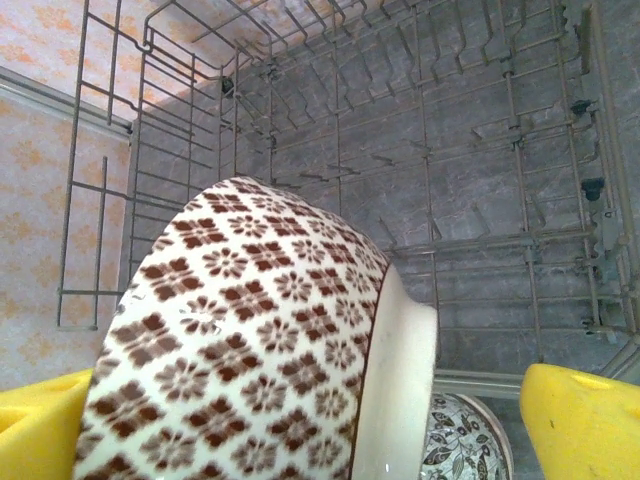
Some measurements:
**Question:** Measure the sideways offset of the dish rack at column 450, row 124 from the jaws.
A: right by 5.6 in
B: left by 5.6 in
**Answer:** A

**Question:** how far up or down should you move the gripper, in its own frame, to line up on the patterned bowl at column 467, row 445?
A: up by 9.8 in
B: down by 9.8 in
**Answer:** B

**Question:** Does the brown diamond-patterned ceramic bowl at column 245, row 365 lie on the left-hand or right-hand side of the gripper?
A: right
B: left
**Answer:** B

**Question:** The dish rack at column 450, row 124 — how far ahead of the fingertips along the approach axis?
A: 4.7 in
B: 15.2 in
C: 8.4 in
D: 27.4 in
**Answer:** B

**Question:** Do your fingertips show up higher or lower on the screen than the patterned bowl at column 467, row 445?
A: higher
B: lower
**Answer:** A

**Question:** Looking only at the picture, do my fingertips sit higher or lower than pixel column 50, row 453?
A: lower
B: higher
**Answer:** B

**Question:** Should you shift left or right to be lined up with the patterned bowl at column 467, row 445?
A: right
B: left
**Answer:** A

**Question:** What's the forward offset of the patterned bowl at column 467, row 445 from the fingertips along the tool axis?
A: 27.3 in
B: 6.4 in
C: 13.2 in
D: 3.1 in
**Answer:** B

